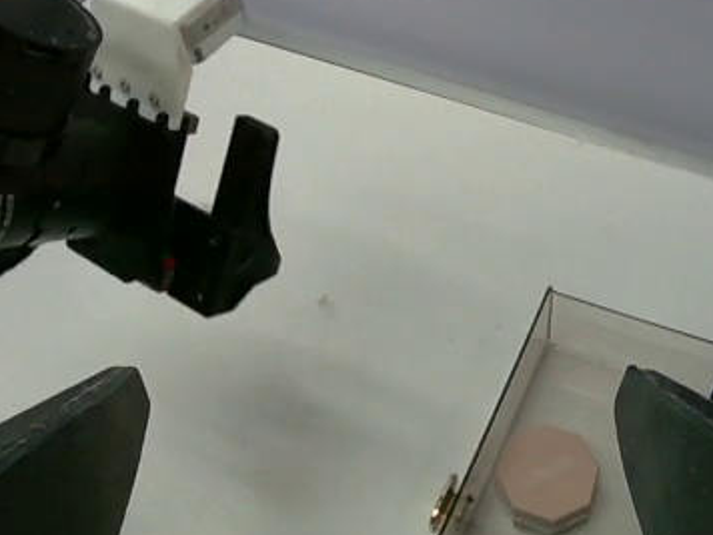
Distance to the spot at (9, 315) exceeds distance to the pink octagonal compact at pixel (547, 477) by how much, in centimeters? Answer: The spot at (9, 315) sits 16.2 cm further back.
Distance to the spot at (67, 317) exceeds distance to the spot at (131, 235) by how much, in centimeters? Answer: The spot at (67, 317) sits 26.6 cm further back.
Distance to the spot at (503, 43) exceeds distance to the spot at (109, 523) by how much, in centimeters? Answer: The spot at (503, 43) sits 59.7 cm further back.
Distance to the spot at (577, 343) exceeds distance to the spot at (595, 531) by how much, in centimeters? Answer: The spot at (577, 343) sits 8.3 cm further back.
